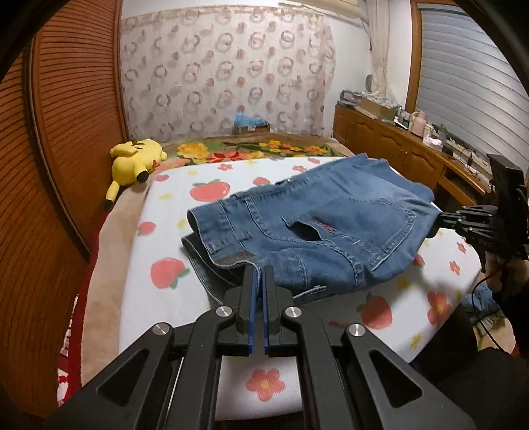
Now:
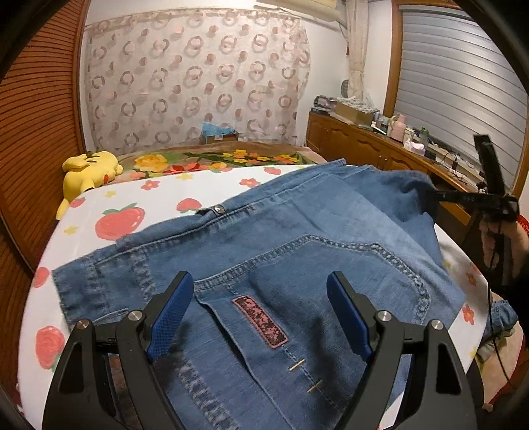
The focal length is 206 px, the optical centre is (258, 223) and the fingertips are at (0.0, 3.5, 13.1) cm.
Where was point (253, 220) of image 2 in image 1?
[310, 187]
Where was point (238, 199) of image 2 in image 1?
[299, 176]
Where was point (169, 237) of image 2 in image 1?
[266, 193]
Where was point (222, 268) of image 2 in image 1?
[297, 213]
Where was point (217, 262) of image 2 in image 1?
[293, 209]
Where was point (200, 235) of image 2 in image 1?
[281, 194]
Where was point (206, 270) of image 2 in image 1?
[288, 212]
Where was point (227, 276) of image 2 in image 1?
[300, 216]
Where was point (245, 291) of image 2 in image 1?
[312, 221]
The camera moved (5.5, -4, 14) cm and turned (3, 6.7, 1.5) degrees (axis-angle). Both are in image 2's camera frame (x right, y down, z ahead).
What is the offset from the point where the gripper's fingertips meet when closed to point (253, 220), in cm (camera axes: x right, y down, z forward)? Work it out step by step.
Match in image 1: (310, 187)
Lens distortion: too large to triangulate
Depth ≈ 21.6 cm
Right of the camera = (x - centre x) × depth / focal length = (253 - 258) × 21.6 / 206 = -0.5 cm
Down from the camera = (y - centre y) × depth / focal length = (220 - 223) × 21.6 / 206 = -0.3 cm
Offset = (right, down, depth) - fingertips = (-0.5, -0.3, 21.6) - (0.0, 3.5, 13.1) = (-0.5, -3.8, 8.5) cm
Is that point where the fingertips would close? no
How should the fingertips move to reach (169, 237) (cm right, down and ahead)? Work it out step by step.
Match in image 1: (266, 193)
Lens distortion: too large to triangulate
Depth ≈ 17.4 cm
Right of the camera ≈ -8.1 cm
Down from the camera ≈ 1.3 cm
Offset = (right, down, depth) - fingertips = (-8.1, 1.3, 17.4) - (0.0, 3.5, 13.1) = (-8.1, -2.2, 4.3) cm
Is that point where the fingertips would close? no
